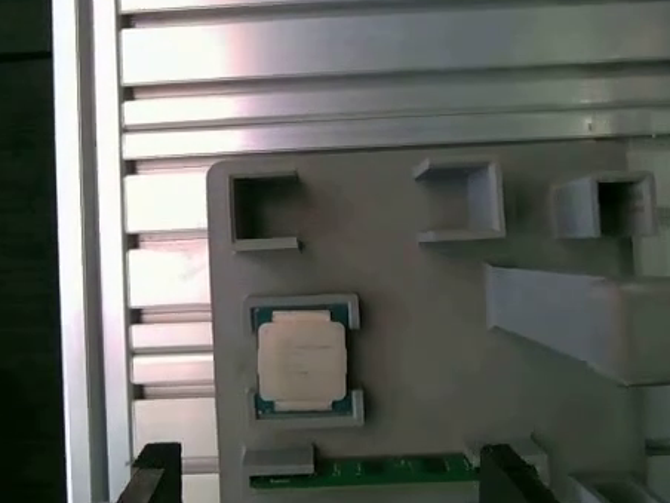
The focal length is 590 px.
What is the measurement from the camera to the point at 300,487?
28.1cm

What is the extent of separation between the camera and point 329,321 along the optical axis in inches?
11.48

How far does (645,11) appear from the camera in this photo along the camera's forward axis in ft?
1.041

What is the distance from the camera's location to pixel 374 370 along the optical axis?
12.09 inches

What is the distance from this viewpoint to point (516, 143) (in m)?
0.317

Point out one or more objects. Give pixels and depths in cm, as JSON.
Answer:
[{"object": "grey fixture", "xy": [445, 293], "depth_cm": 30.8}, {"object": "green memory stick", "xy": [363, 468], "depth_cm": 29.5}]

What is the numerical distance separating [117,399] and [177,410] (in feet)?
0.106

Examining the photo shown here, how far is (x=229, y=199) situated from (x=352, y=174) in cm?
7.3

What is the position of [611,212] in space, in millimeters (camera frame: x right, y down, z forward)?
(136, -19, 298)

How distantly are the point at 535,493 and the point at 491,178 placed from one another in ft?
0.570

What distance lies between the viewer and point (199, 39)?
0.308 metres

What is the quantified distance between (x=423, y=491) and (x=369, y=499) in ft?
0.090

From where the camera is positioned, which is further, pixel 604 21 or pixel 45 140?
pixel 45 140

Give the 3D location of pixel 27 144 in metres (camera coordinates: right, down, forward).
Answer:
(-0.612, -0.212, 1.119)

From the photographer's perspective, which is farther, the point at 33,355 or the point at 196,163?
the point at 33,355

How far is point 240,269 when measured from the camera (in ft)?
0.996

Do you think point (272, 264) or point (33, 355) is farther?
point (33, 355)

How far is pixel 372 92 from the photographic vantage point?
12.32 inches
